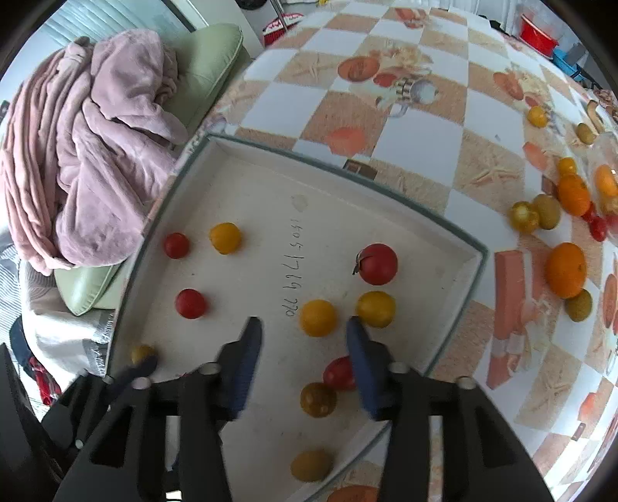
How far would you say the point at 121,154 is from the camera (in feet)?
1.114

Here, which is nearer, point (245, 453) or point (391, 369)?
point (391, 369)

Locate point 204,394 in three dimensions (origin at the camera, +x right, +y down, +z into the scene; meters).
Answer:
(-0.032, 0.042, 0.064)

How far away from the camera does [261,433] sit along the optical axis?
5.56 inches

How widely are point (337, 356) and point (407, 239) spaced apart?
8.3cm

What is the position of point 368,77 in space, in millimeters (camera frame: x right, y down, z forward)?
(62, -177, 168)

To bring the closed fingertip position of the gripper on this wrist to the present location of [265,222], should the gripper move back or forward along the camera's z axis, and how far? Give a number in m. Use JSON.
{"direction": "forward", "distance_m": 0.034}

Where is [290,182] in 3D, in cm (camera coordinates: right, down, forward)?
(-0.9, -5.8, 16.3)

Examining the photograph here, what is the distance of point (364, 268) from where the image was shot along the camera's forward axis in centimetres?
12.4

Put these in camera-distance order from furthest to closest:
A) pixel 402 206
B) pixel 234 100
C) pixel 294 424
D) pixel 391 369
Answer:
pixel 234 100 > pixel 294 424 > pixel 402 206 > pixel 391 369

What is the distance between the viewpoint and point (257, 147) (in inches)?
5.65

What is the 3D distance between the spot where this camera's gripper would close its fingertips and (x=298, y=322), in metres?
0.018

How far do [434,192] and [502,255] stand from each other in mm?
66

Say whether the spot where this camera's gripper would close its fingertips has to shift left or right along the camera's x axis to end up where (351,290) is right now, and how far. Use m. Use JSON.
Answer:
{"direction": "right", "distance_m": 0.028}

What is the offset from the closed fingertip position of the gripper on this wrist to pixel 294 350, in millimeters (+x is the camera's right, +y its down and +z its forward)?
(-7, 19, 15)

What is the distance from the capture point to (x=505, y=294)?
4.49 inches

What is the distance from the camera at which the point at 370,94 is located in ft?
0.539

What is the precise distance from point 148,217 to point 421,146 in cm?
26.0

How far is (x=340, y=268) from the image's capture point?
144 millimetres

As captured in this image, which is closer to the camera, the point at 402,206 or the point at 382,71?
the point at 402,206

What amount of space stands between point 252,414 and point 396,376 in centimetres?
12.3

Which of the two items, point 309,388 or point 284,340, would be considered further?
point 284,340

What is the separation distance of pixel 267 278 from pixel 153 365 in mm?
123

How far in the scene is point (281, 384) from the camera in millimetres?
143

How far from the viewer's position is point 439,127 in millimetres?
143

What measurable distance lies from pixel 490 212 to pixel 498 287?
0.172ft

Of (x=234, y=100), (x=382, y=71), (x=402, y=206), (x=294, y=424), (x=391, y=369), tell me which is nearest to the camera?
(x=391, y=369)
